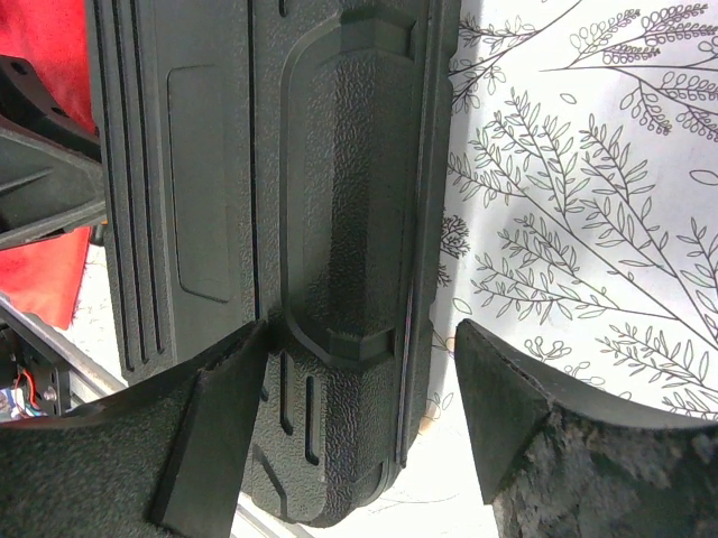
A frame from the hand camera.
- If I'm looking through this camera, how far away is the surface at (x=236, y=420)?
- 11.1cm
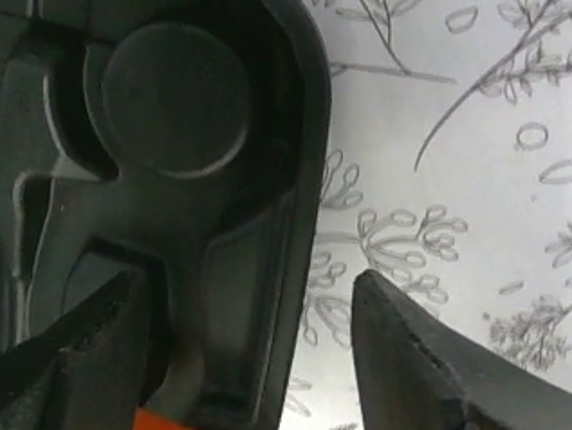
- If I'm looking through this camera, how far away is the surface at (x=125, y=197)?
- 17.1cm
